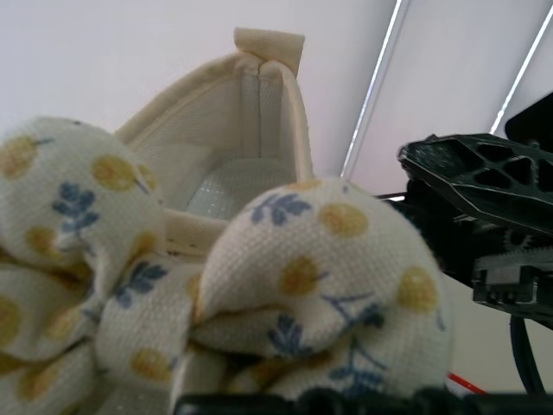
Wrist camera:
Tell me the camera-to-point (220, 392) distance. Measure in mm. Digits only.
61

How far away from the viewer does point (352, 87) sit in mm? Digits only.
830

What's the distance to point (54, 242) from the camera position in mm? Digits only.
62

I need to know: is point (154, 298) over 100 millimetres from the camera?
nope

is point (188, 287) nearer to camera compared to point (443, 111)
yep

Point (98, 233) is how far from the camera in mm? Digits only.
61

